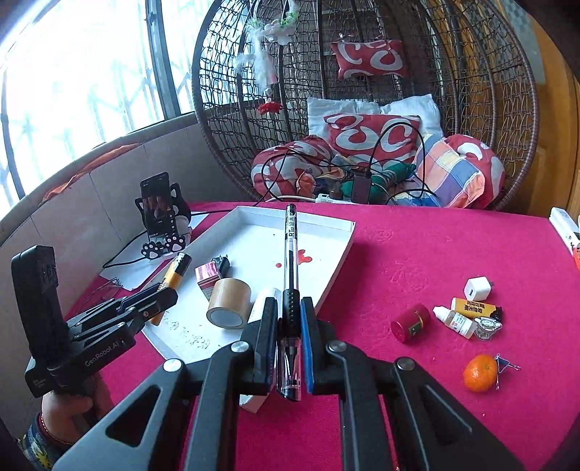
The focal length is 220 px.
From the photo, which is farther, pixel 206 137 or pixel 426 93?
pixel 426 93

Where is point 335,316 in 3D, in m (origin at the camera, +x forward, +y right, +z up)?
(0.260, 0.058, -0.088)

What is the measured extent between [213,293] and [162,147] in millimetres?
569

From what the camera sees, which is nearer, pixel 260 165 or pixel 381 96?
pixel 260 165

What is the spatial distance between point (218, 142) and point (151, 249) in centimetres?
35.5

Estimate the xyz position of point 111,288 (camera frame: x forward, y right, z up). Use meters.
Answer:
(0.364, -0.381, -0.093)

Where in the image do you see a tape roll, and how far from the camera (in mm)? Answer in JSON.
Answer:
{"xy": [229, 303], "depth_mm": 245}

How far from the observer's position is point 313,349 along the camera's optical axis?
0.072m

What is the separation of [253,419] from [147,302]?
155 mm

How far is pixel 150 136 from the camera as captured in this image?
539mm

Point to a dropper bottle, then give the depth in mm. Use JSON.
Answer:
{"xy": [455, 321], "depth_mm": 189}

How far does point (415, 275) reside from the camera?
10.97 inches

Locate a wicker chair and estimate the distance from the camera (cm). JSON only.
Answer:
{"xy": [363, 91], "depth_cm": 80.3}

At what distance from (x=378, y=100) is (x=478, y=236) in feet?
2.669

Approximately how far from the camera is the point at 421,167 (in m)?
0.561

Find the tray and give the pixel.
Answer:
(341, 250)

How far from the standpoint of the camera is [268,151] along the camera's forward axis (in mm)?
583

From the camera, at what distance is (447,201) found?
0.404m

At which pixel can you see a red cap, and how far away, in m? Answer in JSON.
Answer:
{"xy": [411, 322], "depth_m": 0.199}

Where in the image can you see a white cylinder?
(260,304)

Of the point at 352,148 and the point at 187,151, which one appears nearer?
the point at 187,151

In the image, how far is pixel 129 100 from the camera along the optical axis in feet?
1.854

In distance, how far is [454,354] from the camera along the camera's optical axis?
173mm
